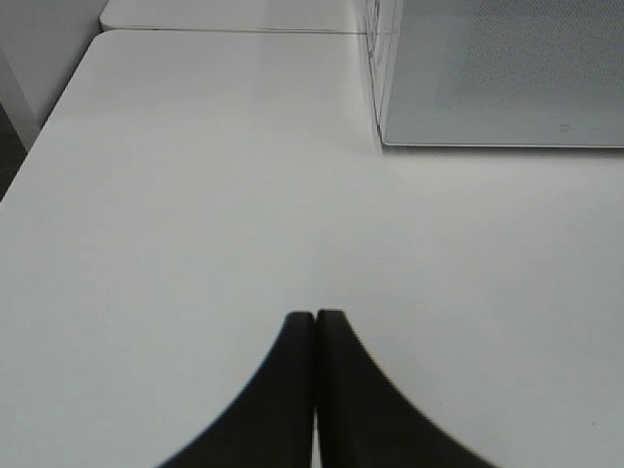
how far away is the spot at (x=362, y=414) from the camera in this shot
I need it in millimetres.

77 millimetres

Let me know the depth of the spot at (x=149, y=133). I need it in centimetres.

56 centimetres

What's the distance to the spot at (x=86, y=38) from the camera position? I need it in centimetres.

69 centimetres

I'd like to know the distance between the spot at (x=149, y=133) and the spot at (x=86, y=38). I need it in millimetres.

237 millimetres

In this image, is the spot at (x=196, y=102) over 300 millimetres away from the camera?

yes

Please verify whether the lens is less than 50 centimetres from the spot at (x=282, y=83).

no

